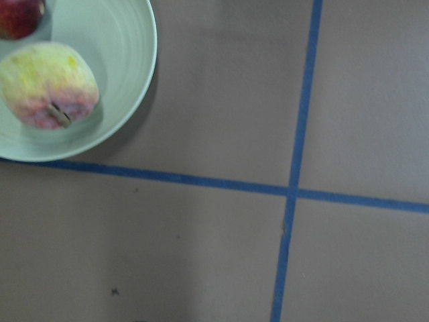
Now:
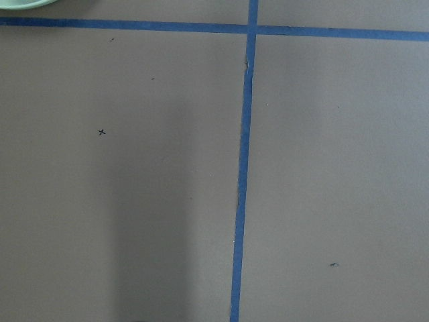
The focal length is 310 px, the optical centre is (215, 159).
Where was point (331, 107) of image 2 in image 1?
[372, 283]
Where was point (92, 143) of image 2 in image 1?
[103, 306]
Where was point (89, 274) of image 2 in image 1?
out of view
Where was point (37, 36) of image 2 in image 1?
[50, 180]
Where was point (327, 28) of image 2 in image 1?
[372, 197]
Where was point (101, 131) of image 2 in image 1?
[115, 293]
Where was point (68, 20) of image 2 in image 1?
[87, 165]
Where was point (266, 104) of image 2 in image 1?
[302, 275]
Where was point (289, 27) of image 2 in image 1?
[332, 193]
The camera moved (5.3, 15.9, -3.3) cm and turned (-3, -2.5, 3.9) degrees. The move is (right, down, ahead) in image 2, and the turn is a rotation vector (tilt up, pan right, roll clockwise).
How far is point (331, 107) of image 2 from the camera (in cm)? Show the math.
In image 1: (372, 283)
Lens distortion: small
Corrected for the turn = (372, 283) rotated by (3, 2.5, -3.9) degrees = (394, 256)
Disparity in y = 256 - 107 = 149 px
Pixels from centre = 256 - 159 = 97 px
Depth = (focal length * move down - pixels from centre * move ahead) / disparity = (310 * 15.9 - 97 * (-3.3)) / 149 = (4929 - (-320.1)) / 149 = 5249.1 / 149 = 35.2 cm
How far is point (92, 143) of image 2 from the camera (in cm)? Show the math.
In image 1: (103, 306)
Lens distortion: small
Corrected for the turn = (103, 306) rotated by (3, 2.5, -3.9) degrees = (130, 291)
Disparity in y = 291 - 143 = 148 px
Pixels from centre = 291 - 159 = 132 px
Depth = (focal length * move down - pixels from centre * move ahead) / disparity = (310 * 15.9 - 132 * (-3.3)) / 148 = (4929 - (-435.6)) / 148 = 5364.6 / 148 = 36.2 cm
